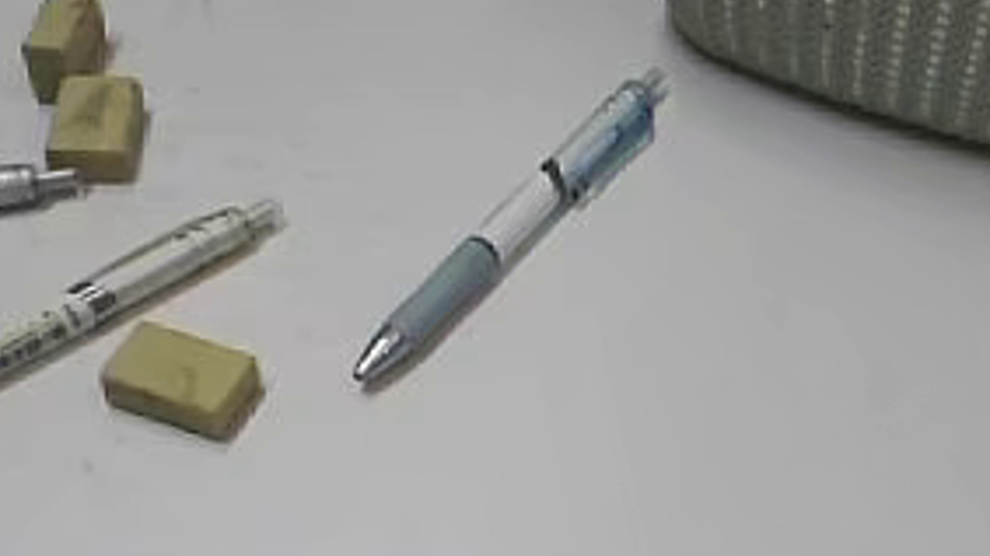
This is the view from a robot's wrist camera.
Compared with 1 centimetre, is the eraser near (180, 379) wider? Yes.
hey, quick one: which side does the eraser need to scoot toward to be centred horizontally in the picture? Right.
